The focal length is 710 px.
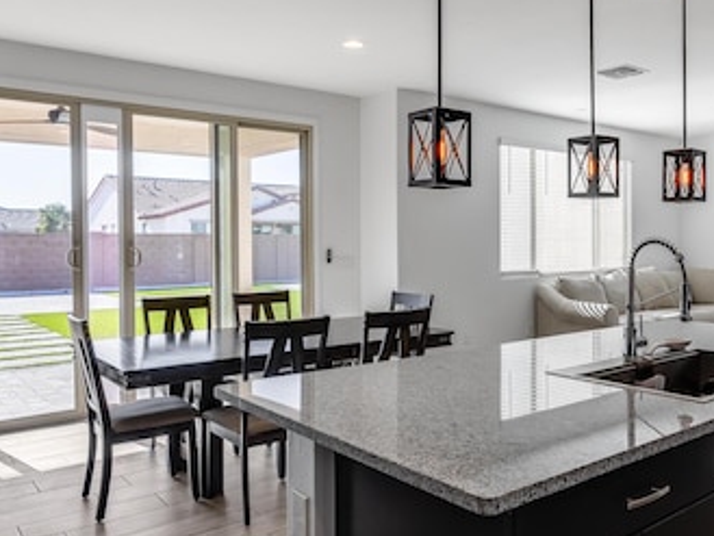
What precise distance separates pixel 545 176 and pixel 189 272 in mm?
3749

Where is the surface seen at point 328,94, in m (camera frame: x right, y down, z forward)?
(-0.22, -1.52, 6.27)

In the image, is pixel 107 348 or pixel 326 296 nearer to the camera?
pixel 107 348

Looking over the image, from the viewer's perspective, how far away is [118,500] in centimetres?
362

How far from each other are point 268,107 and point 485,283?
2.55m

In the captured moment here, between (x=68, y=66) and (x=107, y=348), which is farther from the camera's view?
(x=68, y=66)

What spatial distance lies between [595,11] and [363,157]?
2976 mm

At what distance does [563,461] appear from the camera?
4.31 feet

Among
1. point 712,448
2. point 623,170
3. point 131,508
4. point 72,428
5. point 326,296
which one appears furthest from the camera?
point 623,170

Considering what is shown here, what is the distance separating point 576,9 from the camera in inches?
150

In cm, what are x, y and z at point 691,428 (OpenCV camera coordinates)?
(74, 35, 148)

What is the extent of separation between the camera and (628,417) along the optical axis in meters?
1.61

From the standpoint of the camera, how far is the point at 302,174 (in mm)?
6238

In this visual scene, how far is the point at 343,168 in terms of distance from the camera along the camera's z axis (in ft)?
20.9

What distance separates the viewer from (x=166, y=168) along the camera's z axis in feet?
18.2

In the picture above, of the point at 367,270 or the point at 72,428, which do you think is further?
the point at 367,270

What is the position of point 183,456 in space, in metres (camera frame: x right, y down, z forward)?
(-0.93, 1.04, 4.08)

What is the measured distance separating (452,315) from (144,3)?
3.69 m

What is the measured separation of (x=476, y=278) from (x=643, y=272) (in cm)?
241

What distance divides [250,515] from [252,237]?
2977 millimetres

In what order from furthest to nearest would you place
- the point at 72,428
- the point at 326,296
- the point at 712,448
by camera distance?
the point at 326,296
the point at 72,428
the point at 712,448

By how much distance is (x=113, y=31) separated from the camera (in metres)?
4.55

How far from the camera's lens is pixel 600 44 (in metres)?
4.44
